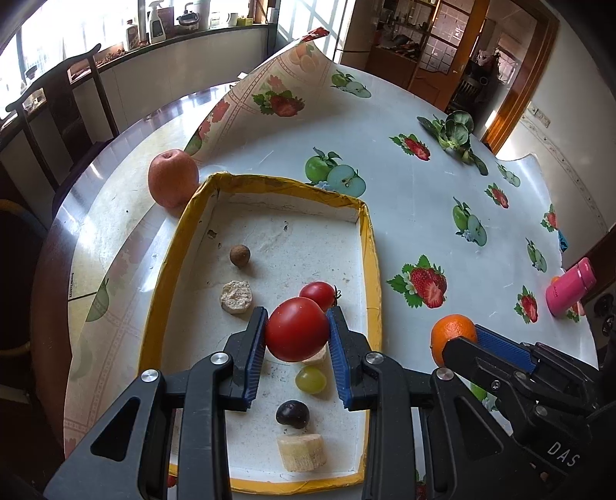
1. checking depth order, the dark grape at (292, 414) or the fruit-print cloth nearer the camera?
dark grape
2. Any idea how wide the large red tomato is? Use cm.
3.2
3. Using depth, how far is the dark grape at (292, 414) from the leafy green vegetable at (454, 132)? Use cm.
60.1
